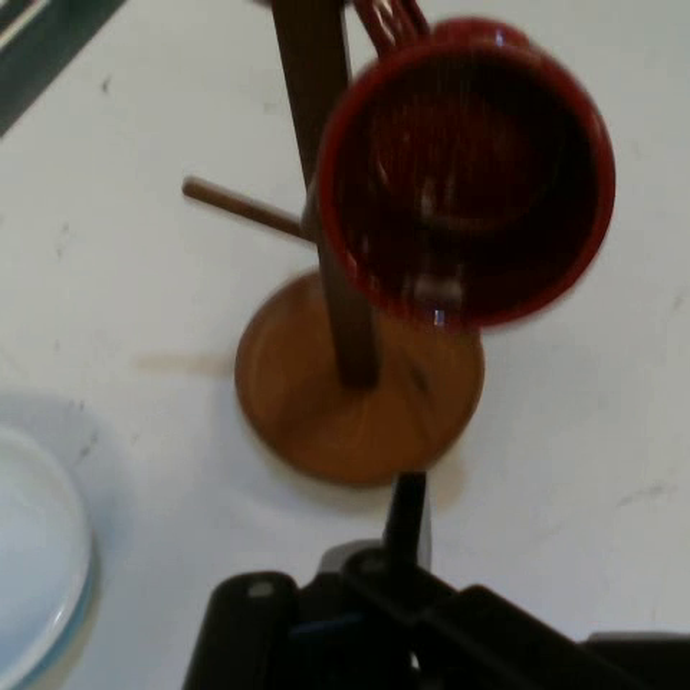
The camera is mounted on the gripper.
**What's the minimum gripper opening that fits around the red mug? Round it.**
4 inches

**Can you tell how far the bowl is from the camera? Round it.**
18 inches

